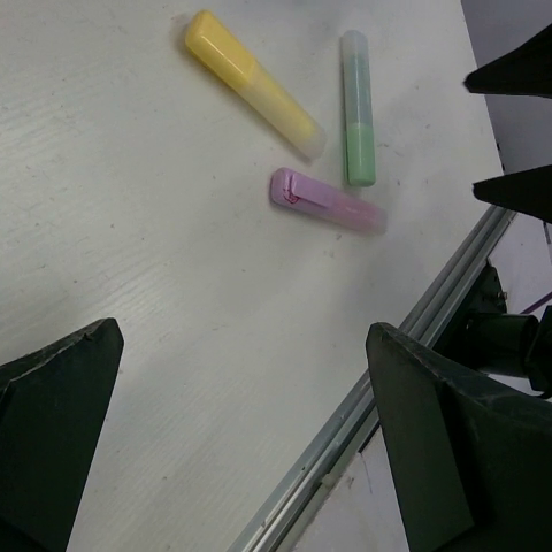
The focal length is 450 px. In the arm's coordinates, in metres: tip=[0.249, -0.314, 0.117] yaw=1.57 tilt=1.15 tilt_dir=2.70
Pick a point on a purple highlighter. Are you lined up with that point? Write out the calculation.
Purple highlighter: pixel (293, 190)
Spot straight below the gripper: (110, 327)
Offset right in the image: about 0.110 m
Offset up in the image: about 0.086 m
Image right, in the arm's axes = (cos(yaw), sin(yaw)) = (cos(1.57), sin(1.57)) = (0.001, 1.000)
Image up, in the arm's axes = (-sin(yaw), cos(yaw)) = (-1.000, 0.001)
Move = offset right * image right + offset up * image up = 0.110 * (0.001, 1.000) + 0.086 * (-1.000, 0.001) = (-0.086, 0.110) m
Target = tip + move = (0.249, -0.314) + (-0.086, 0.110) = (0.163, -0.204) m
Distance to move = sqrt((-0.086)^2 + 0.110^2) = 0.140 m
Lined up (within 0.02 m)? 0.140 >= 0.02, so no
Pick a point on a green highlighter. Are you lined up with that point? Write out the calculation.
Green highlighter: pixel (354, 45)
Spot straight below the gripper: (110, 327)
Offset right in the image: about 0.174 m
Offset up in the image: about 0.211 m
Image right, in the arm's axes = (cos(yaw), sin(yaw)) = (cos(1.57), sin(1.57)) = (0.001, 1.000)
Image up, in the arm's axes = (-sin(yaw), cos(yaw)) = (-1.000, 0.001)
Move = offset right * image right + offset up * image up = 0.174 * (0.001, 1.000) + 0.211 * (-1.000, 0.001) = (-0.211, 0.174) m
Target = tip + move = (0.249, -0.314) + (-0.211, 0.174) = (0.038, -0.140) m
Distance to move = sqrt((-0.211)^2 + 0.174^2) = 0.273 m
Lined up (within 0.02 m)? 0.273 >= 0.02, so no
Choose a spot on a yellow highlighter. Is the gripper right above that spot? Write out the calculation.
Yellow highlighter: pixel (209, 39)
Spot straight below the gripper: (110, 327)
Offset right in the image: about 0.040 m
Offset up in the image: about 0.156 m
Image right, in the arm's axes = (cos(yaw), sin(yaw)) = (cos(1.57), sin(1.57)) = (0.001, 1.000)
Image up, in the arm's axes = (-sin(yaw), cos(yaw)) = (-1.000, 0.001)
Move = offset right * image right + offset up * image up = 0.040 * (0.001, 1.000) + 0.156 * (-1.000, 0.001) = (-0.156, 0.040) m
Target = tip + move = (0.249, -0.314) + (-0.156, 0.040) = (0.093, -0.274) m
Distance to move = sqrt((-0.156)^2 + 0.040^2) = 0.161 m
Lined up (within 0.02 m)? 0.161 >= 0.02, so no
